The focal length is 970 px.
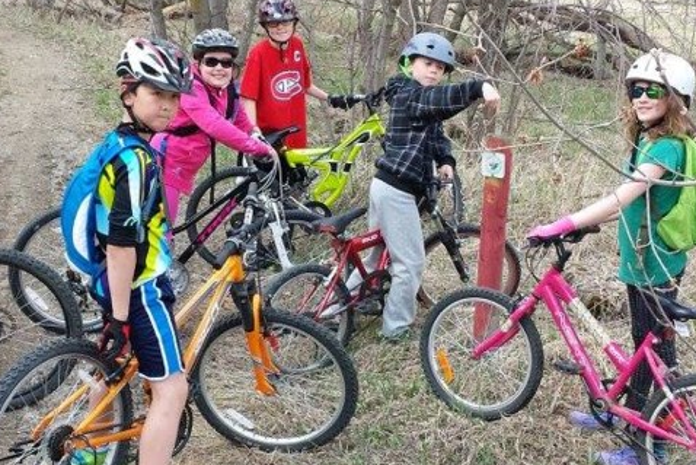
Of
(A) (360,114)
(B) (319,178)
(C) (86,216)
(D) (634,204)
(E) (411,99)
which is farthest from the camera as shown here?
(A) (360,114)

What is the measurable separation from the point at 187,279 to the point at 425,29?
9.32ft

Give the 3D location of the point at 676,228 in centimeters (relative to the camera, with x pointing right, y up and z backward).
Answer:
(139, 2, -426)

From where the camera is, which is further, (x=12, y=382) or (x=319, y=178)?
(x=319, y=178)

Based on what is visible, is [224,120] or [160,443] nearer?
[160,443]

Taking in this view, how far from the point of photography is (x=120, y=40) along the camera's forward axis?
58.9ft

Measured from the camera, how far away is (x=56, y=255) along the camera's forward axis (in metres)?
6.34

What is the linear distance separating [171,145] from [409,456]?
8.02ft

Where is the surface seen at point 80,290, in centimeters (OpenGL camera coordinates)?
(-148, -32, -529)

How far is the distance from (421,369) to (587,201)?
3.20 metres

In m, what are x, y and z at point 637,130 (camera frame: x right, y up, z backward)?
(1.29, 0.46, -4.43)

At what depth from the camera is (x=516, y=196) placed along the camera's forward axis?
817cm

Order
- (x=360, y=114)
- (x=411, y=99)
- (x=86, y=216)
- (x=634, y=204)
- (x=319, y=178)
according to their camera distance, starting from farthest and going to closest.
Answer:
(x=360, y=114), (x=319, y=178), (x=411, y=99), (x=634, y=204), (x=86, y=216)

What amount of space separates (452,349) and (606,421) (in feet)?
2.86

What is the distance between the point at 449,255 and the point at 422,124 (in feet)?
4.86

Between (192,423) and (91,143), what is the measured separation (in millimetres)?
5991

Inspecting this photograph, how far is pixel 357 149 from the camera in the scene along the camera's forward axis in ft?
21.5

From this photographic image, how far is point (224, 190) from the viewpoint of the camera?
7495 millimetres

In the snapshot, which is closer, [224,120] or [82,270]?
[82,270]

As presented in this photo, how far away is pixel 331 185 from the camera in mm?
6752

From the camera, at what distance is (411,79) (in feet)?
17.7

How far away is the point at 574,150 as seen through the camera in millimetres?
9295

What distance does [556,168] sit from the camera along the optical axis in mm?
7448
